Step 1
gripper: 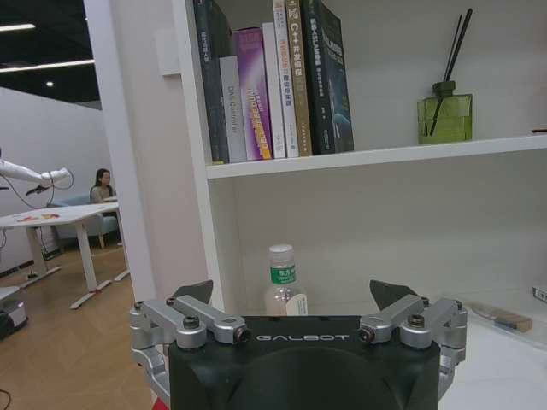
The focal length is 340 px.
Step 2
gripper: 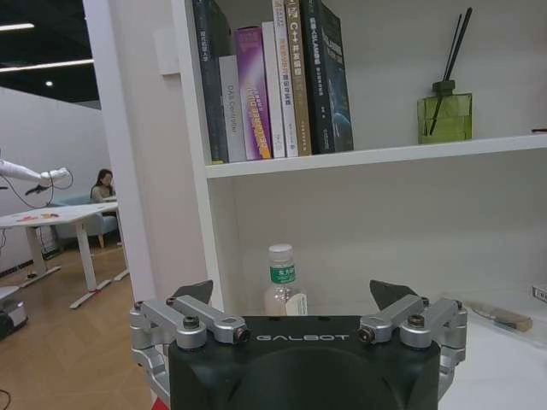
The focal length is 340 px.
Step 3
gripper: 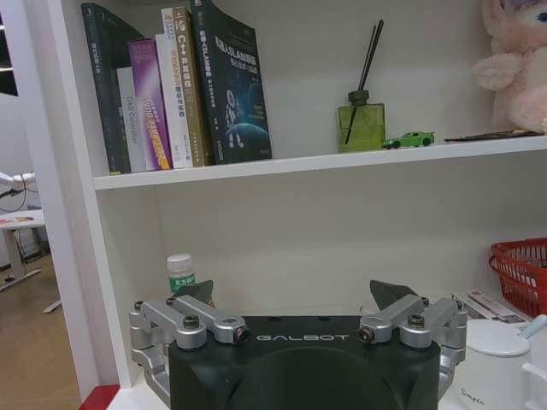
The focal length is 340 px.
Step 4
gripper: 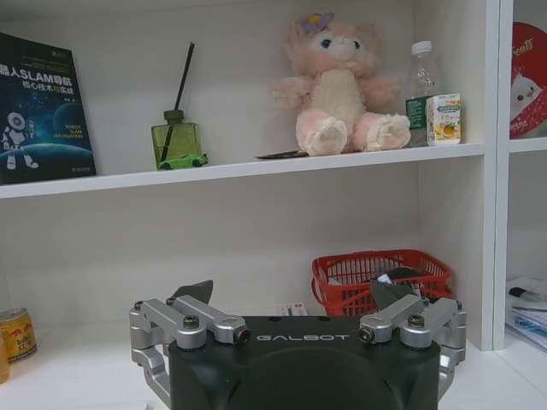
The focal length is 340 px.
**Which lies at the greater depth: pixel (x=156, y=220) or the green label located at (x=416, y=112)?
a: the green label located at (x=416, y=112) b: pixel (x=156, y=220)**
b: pixel (x=156, y=220)

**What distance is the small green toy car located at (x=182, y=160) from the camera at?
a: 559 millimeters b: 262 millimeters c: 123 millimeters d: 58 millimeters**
a: 559 millimeters

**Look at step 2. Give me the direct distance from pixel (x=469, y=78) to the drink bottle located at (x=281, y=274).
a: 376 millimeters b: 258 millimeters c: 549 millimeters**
c: 549 millimeters

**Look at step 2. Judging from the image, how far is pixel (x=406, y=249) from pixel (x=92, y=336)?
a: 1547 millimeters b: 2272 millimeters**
b: 2272 millimeters

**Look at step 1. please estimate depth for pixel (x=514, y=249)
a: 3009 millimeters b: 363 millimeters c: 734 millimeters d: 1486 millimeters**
c: 734 millimeters

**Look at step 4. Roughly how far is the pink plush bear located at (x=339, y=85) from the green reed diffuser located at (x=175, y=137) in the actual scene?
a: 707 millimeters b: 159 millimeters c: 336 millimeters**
c: 336 millimeters

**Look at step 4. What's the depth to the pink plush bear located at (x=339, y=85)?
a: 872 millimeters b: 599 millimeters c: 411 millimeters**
b: 599 millimeters

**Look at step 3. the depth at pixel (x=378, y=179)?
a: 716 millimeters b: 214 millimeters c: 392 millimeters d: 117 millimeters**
a: 716 millimeters

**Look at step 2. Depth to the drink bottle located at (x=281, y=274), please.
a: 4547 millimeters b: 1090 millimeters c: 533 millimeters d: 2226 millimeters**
c: 533 millimeters

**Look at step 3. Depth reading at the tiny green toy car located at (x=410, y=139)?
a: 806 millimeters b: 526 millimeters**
b: 526 millimeters

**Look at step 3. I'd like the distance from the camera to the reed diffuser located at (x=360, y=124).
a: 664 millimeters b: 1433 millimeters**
a: 664 millimeters

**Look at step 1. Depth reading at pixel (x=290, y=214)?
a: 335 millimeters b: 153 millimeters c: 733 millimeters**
c: 733 millimeters

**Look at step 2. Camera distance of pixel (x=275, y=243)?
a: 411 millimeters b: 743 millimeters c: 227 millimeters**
b: 743 millimeters

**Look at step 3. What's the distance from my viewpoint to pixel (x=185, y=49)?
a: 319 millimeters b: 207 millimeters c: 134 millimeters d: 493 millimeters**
d: 493 millimeters

